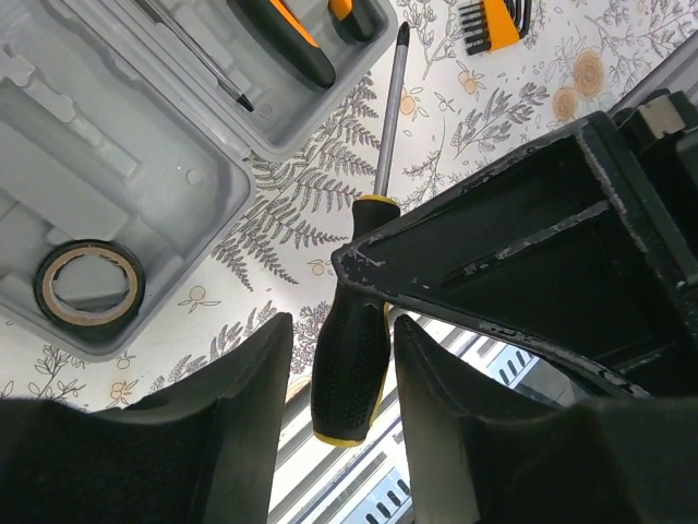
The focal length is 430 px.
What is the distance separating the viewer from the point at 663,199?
0.107m

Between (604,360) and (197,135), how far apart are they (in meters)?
0.198

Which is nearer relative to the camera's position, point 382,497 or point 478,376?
point 478,376

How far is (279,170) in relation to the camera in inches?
9.77

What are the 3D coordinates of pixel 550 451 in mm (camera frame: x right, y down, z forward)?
(20, 18, 42)

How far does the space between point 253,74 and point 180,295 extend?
0.125m

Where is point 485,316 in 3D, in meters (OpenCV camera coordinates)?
(0.039, 0.014, 0.121)

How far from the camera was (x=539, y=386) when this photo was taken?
375 mm

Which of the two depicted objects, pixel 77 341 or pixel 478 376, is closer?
pixel 478 376

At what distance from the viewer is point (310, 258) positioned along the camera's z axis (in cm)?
26.3

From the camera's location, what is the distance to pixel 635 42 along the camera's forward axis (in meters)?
0.387

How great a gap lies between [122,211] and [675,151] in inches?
8.23

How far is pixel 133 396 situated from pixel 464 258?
0.195m

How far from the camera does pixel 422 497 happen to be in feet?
0.302

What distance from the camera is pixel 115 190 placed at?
0.663 feet

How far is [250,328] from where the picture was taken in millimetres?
251

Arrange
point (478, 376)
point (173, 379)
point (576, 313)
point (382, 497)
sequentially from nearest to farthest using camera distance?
point (478, 376)
point (576, 313)
point (173, 379)
point (382, 497)

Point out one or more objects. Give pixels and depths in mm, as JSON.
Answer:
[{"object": "case", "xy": [131, 142], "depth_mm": 205}, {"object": "tape roll", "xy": [89, 286], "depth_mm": 199}]
